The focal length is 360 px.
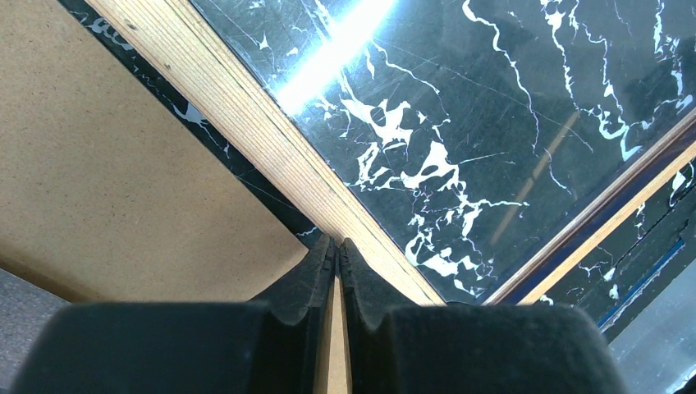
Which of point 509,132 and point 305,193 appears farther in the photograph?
point 509,132

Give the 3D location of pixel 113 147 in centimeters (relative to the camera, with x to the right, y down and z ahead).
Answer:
(-7.5, -1.7, 11.5)

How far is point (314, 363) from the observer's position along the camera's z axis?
77mm

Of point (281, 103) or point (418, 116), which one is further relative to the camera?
point (418, 116)

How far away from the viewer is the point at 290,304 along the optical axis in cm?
7.8

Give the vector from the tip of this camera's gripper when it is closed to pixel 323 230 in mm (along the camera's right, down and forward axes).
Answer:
(-5, -5, 6)

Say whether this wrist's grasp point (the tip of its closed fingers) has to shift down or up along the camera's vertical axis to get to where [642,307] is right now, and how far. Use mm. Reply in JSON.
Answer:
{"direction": "down", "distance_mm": 99}

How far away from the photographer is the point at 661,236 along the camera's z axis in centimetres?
32.7

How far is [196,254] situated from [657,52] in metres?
0.280

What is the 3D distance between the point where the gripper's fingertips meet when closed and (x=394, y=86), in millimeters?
71

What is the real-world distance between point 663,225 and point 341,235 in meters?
0.334

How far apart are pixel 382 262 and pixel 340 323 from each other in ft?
0.148

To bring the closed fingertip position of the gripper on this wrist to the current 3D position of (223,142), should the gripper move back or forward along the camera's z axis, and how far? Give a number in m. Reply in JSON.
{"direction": "back", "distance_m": 0.020}

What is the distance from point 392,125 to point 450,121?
0.032 metres

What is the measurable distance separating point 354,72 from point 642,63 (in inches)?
7.44

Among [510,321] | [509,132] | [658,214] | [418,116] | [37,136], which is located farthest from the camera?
[658,214]

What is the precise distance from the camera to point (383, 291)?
0.087m

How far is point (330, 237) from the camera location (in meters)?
0.146

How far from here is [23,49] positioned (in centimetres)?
9.7

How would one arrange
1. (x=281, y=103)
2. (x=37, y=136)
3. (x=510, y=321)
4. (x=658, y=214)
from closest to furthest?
(x=510, y=321) < (x=37, y=136) < (x=281, y=103) < (x=658, y=214)

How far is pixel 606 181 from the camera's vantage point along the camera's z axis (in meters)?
0.248

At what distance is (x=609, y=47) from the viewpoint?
19.3 centimetres

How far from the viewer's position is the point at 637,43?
200 mm

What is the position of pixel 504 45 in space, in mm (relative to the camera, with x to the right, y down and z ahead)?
(76, -73, 165)

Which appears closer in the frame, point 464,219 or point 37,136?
point 37,136

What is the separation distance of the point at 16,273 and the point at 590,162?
0.301 metres

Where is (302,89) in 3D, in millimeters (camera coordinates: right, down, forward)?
(-15, -43, 137)
